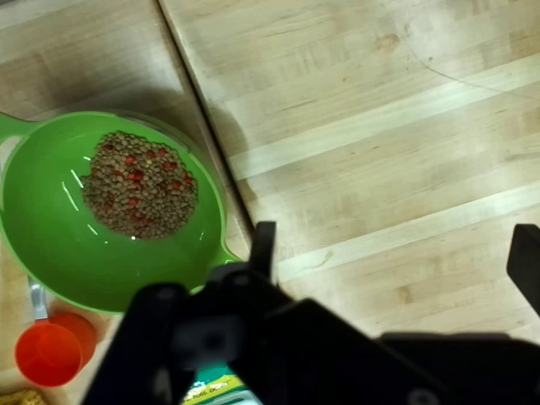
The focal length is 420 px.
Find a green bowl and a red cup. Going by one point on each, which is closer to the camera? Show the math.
Green bowl: pixel (90, 262), depth ≈ 41.4 cm
Red cup: pixel (56, 345), depth ≈ 48.0 cm
Depths: 41.4 < 48.0
Closer to the camera: green bowl
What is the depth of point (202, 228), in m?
0.435
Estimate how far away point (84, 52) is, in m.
0.390
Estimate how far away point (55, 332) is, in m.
0.475
